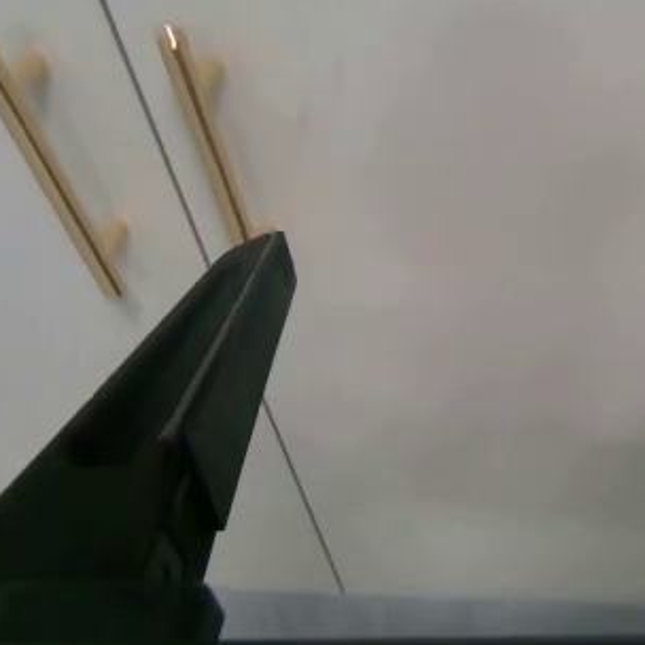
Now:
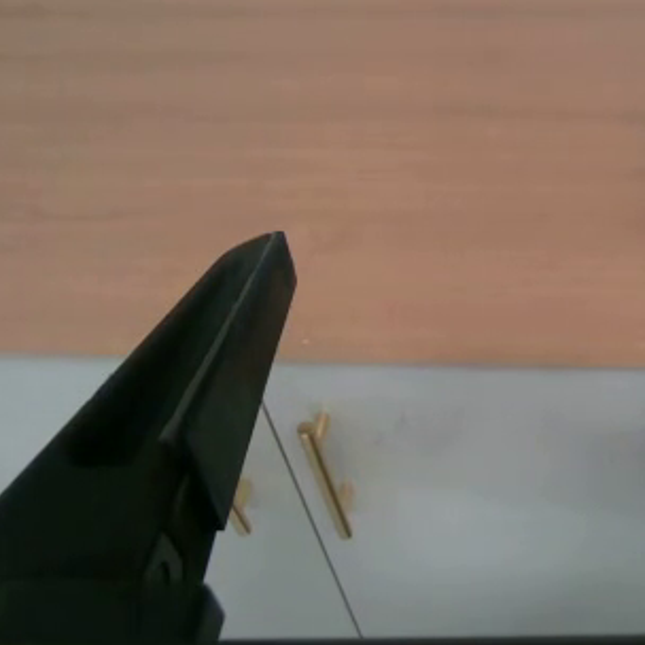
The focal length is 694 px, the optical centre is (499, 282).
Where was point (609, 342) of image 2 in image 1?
out of view
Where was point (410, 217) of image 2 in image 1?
out of view
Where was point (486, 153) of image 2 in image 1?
out of view
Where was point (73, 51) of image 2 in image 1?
out of view
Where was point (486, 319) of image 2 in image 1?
out of view
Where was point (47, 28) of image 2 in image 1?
out of view
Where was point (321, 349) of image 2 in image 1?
out of view
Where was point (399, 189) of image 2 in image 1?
out of view
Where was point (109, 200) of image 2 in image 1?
out of view
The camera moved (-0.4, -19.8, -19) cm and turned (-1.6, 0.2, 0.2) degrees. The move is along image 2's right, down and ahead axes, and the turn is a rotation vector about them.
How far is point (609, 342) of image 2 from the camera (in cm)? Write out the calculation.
Same point in image 1: out of view, so can't triangulate
Depth by eye: about 40.6 cm
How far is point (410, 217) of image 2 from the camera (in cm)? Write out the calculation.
Same point in image 1: out of view, so can't triangulate
Depth by eye: about 48.9 cm
